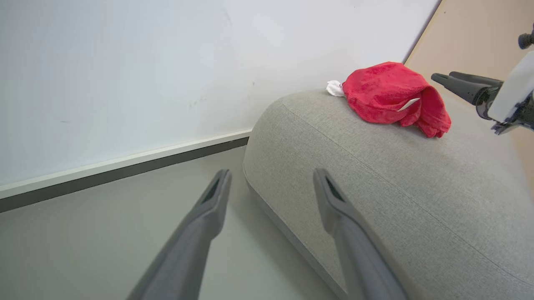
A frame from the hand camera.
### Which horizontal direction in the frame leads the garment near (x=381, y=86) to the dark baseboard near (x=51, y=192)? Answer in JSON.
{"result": "left"}

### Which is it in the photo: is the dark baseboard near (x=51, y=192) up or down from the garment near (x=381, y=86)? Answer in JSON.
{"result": "down"}

